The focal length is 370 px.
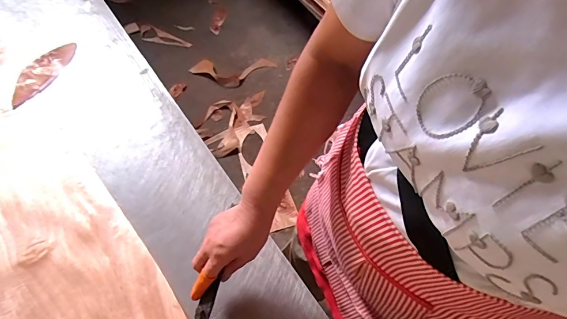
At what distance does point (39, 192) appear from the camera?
592 millimetres

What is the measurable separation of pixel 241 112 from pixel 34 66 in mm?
952

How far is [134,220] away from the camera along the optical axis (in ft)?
1.866

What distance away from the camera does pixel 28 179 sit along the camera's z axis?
59.7 centimetres

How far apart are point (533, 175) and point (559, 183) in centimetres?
1.1

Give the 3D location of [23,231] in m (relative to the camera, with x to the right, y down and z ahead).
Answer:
(-0.393, 0.109, 0.552)

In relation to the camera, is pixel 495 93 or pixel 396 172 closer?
pixel 495 93

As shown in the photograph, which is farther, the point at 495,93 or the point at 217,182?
the point at 217,182

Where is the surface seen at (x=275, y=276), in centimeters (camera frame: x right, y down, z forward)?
(-1.1, 17.3, 53.8)

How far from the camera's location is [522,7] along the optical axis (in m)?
0.185

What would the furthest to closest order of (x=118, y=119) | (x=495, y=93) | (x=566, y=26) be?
(x=118, y=119), (x=495, y=93), (x=566, y=26)

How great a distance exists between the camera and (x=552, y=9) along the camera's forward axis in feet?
0.582

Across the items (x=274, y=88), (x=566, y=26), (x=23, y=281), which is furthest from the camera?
(x=274, y=88)

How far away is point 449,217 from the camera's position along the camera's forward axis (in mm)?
240

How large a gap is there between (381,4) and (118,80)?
2.162 feet

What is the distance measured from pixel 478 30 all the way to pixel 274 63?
1818 millimetres

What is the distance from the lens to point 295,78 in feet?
1.374

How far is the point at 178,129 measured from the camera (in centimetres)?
70.0

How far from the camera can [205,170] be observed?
2.125ft

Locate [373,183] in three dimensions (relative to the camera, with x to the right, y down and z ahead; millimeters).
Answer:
(92, 24, 371)

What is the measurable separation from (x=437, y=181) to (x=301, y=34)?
196.7 cm

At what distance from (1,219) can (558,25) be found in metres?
0.703

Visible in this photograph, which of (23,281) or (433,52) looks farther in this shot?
(23,281)
